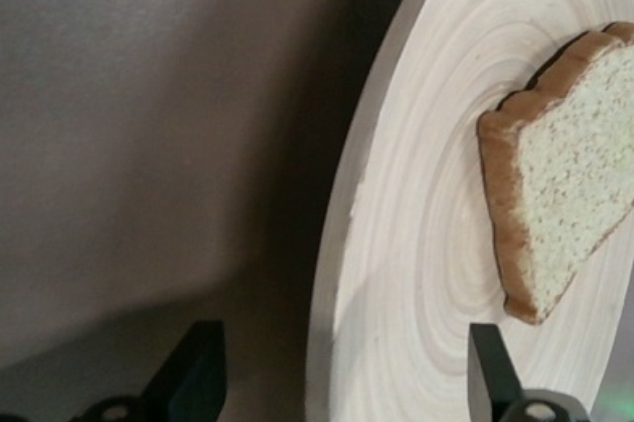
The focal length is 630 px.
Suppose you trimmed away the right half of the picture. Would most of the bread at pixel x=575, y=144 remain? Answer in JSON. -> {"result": "no"}
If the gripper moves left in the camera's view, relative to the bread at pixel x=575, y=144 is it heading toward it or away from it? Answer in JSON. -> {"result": "away from it"}
